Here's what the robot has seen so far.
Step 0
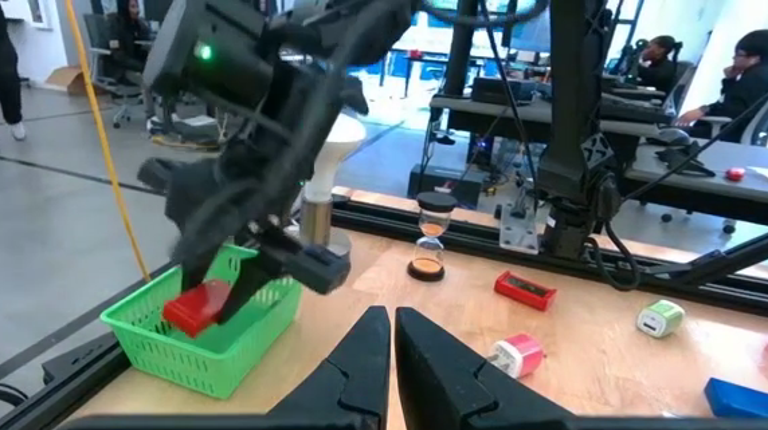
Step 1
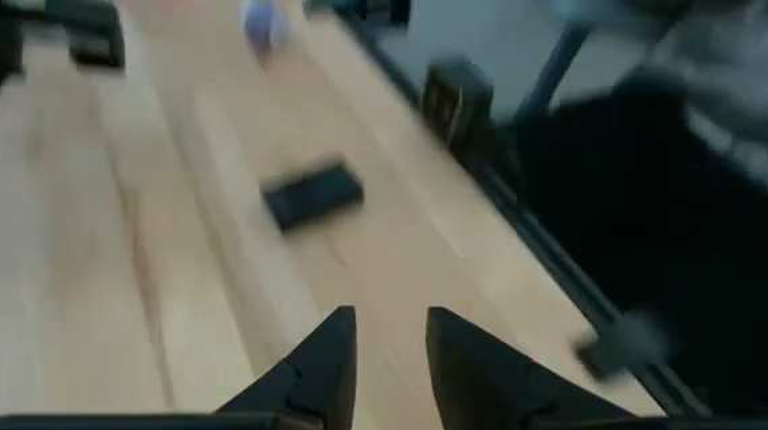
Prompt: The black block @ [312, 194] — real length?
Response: 62 millimetres

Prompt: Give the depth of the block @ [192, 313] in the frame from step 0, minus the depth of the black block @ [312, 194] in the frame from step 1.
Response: 50 millimetres

